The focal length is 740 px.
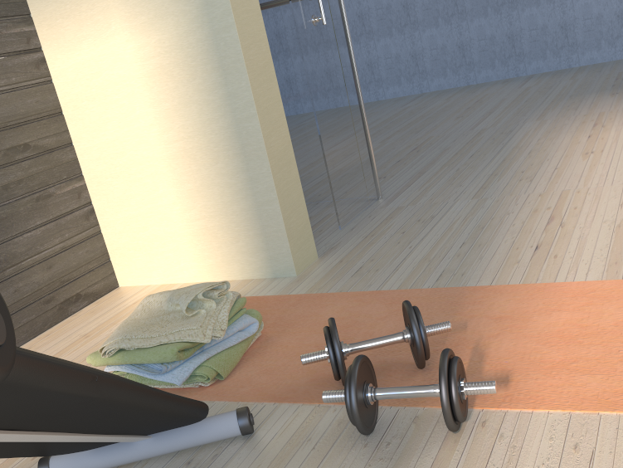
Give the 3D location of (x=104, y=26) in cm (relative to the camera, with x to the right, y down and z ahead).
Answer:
(-77, -76, 279)

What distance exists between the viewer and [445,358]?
1500mm

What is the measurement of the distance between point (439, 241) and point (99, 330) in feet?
4.30

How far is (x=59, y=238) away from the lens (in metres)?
2.93

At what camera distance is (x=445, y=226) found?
2.99 meters

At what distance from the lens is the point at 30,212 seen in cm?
282

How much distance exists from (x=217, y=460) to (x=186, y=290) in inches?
28.1

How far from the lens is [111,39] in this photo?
2792mm

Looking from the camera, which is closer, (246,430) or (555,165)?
(246,430)

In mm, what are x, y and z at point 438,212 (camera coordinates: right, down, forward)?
(557, -96, 3219)

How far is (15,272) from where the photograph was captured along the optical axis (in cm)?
274

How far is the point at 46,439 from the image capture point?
3.74 ft

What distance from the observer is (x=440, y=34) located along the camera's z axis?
7492 millimetres

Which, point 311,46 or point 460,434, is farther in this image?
point 311,46

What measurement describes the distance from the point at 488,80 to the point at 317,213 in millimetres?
4388

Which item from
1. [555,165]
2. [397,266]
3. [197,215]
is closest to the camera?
[397,266]

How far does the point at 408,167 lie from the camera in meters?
4.28

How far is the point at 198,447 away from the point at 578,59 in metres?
6.37

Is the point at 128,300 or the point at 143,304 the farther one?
the point at 128,300

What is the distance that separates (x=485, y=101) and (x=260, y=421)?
490 centimetres

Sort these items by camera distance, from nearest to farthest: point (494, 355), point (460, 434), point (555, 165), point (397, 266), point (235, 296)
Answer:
point (460, 434)
point (494, 355)
point (235, 296)
point (397, 266)
point (555, 165)

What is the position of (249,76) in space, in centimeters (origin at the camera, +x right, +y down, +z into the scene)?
(-22, -55, 261)

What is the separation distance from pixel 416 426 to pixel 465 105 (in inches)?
194
